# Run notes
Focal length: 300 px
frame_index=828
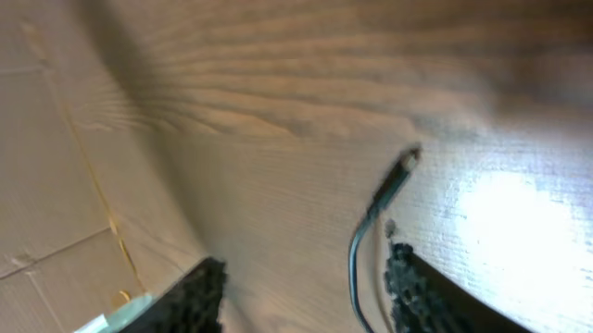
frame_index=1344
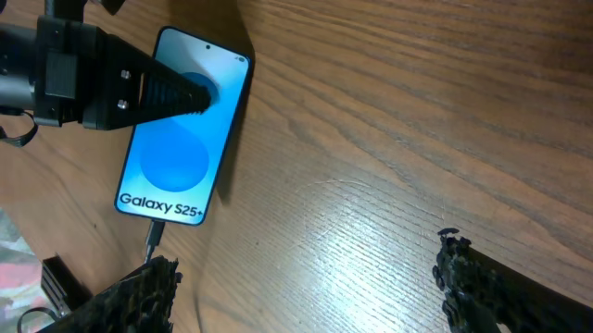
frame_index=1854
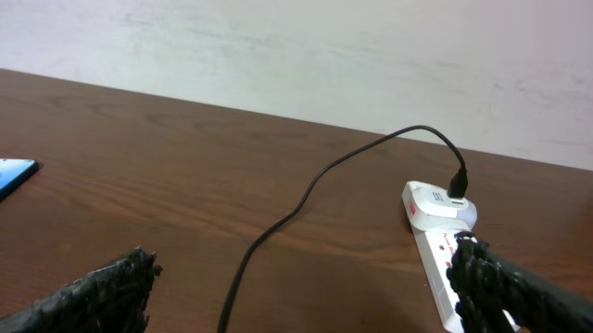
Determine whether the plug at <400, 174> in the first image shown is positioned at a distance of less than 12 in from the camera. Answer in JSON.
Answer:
{"answer": true}
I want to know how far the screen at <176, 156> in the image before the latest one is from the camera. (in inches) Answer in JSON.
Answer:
{"answer_in": 9.9}
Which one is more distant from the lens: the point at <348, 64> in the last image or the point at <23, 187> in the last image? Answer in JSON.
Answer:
{"answer": "point at <348, 64> in the last image"}
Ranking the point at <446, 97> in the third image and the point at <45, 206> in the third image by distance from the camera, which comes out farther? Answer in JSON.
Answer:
{"answer": "point at <446, 97> in the third image"}
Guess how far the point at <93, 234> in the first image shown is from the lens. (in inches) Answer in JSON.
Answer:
{"answer_in": 27.9}
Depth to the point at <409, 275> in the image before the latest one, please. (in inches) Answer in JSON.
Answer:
{"answer_in": 7.9}
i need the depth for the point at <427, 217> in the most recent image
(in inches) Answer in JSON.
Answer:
{"answer_in": 12.8}
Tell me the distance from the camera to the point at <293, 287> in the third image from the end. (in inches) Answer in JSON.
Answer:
{"answer_in": 10.4}
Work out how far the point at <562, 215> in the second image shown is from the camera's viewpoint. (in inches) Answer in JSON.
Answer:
{"answer_in": 6.1}
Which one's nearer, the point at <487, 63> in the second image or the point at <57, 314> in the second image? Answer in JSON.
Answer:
{"answer": "point at <487, 63> in the second image"}
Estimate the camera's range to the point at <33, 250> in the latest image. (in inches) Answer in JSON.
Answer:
{"answer_in": 11.1}
